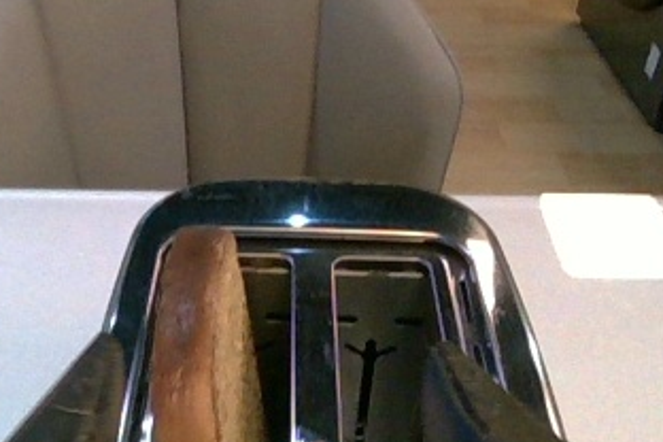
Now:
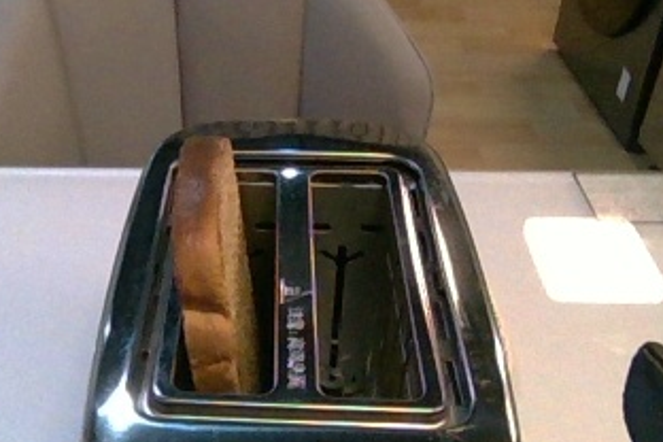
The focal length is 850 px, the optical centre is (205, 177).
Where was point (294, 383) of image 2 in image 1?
out of view
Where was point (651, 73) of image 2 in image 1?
out of view
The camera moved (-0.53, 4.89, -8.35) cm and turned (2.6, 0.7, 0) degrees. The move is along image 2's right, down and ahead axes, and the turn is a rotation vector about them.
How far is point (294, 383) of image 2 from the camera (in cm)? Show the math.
Match in image 1: out of view, so can't triangulate
Depth ≈ 30.1 cm
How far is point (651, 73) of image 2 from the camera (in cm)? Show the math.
Match in image 1: out of view, so can't triangulate
Depth ≈ 200.1 cm
